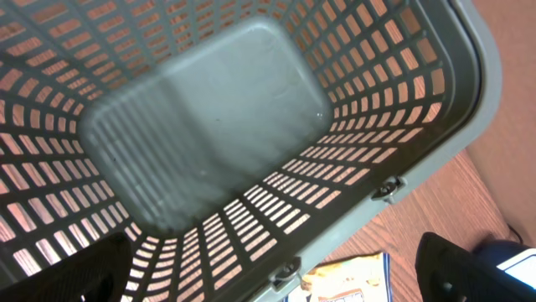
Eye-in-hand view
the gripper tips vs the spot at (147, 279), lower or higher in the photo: Higher.
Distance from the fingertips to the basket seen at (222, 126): 0.351 m.
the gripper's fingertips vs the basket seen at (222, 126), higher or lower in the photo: Lower.
